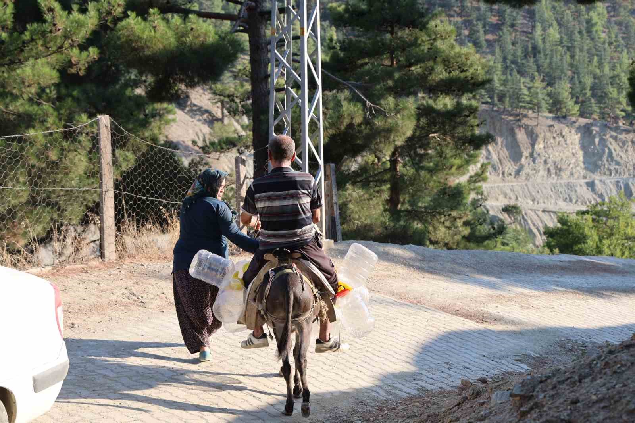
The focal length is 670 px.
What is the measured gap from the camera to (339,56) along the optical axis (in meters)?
24.9

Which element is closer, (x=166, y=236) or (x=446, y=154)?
(x=166, y=236)

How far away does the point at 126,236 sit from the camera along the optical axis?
39.0ft

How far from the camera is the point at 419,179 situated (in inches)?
1043

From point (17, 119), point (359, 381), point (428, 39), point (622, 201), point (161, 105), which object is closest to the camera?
point (359, 381)

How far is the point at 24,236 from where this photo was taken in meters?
15.1

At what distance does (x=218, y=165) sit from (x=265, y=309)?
44128 millimetres

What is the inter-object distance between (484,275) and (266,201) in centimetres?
949

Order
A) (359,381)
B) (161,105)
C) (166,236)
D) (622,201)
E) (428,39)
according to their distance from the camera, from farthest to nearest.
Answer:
(622,201)
(428,39)
(161,105)
(166,236)
(359,381)

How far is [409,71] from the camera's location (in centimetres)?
2427

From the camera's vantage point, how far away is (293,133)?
18.2m

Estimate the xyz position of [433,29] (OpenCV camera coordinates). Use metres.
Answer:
(4.29, -6.73, 24.69)

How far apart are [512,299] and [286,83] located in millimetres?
6061

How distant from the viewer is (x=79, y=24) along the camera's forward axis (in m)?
14.6

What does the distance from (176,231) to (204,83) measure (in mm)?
6829

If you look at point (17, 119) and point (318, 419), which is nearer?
point (318, 419)

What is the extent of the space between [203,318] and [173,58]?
40.0 ft

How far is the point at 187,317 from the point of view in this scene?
648 cm

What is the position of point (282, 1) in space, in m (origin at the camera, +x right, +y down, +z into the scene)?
(-1.70, -10.31, 32.78)

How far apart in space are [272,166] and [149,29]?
12.3 meters

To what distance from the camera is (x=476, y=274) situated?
45.2ft

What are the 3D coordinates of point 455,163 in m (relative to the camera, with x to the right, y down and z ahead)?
(5.66, -1.98, 27.47)

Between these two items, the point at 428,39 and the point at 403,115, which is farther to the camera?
the point at 428,39
